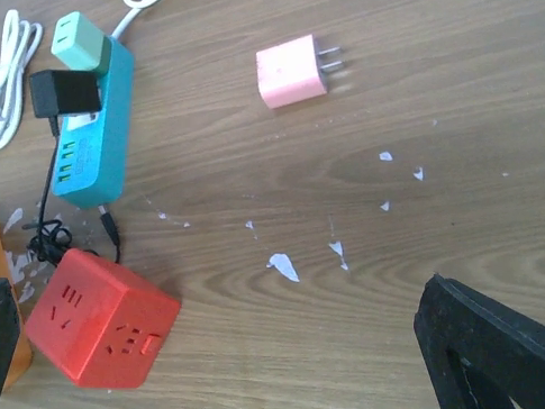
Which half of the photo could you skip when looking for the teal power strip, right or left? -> Right
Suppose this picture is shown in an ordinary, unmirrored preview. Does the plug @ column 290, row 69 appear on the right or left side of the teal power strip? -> Right
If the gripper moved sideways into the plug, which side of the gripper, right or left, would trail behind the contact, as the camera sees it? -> Left
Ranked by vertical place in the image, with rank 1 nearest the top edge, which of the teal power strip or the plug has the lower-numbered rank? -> The plug
